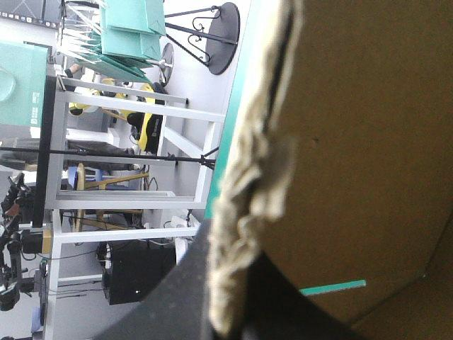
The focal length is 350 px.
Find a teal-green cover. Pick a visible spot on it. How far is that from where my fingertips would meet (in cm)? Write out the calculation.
Where the fingertips would meet: at (228, 244), depth ≈ 12.0 cm
Teal-green cover: at (23, 61), depth ≈ 184.4 cm
Ahead = object depth - fingertip depth = 184.4 - 12.0 = 172.4 cm
Right of the fingertips ≈ -104.7 cm
Down from the fingertips ≈ -50.4 cm
Straight-line distance = √(ahead² + right² + down²) = √(172.4² + (-104.7)² + (-50.4)²) = 207.9 cm
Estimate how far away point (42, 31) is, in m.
4.665
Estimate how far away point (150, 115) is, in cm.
327.4
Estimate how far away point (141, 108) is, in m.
1.906
